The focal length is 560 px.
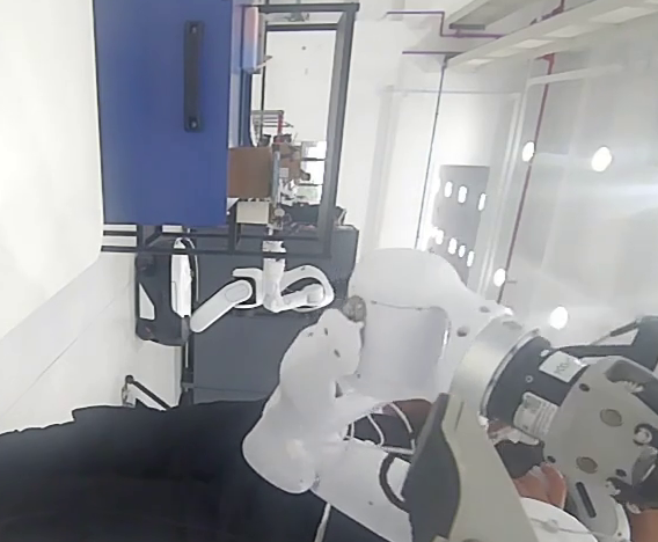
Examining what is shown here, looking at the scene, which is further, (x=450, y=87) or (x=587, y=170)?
(x=450, y=87)

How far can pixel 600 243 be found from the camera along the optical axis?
6.261m

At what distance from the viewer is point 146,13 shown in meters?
0.774

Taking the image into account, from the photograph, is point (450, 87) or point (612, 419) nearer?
point (612, 419)

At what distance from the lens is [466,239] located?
25.621 ft

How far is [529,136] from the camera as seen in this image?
7.502 metres

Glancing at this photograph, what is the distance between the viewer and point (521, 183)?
755.1cm

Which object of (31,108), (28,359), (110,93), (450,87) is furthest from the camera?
(450,87)

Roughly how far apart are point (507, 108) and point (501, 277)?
1.968 m

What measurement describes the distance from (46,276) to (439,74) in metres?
7.537

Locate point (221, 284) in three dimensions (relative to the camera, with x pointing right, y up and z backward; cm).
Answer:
(-70.8, -7.6, -379.2)

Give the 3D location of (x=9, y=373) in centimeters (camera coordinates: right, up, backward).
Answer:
(-106.3, -32.5, -167.4)

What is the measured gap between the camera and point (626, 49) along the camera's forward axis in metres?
6.404

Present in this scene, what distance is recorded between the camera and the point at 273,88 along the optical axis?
6393 mm

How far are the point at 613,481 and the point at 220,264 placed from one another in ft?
11.672

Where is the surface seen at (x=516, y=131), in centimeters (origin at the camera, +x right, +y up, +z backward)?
(209.5, 157.3, -757.4)

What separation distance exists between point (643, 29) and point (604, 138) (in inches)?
38.55

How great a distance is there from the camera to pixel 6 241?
424 mm

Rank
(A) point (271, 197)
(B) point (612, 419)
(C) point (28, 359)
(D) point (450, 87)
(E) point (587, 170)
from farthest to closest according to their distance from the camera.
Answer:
1. (D) point (450, 87)
2. (E) point (587, 170)
3. (C) point (28, 359)
4. (A) point (271, 197)
5. (B) point (612, 419)

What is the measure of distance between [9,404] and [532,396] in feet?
5.861

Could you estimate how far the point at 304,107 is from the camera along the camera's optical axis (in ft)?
20.511

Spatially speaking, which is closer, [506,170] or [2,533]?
[2,533]

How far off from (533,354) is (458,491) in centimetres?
30.6
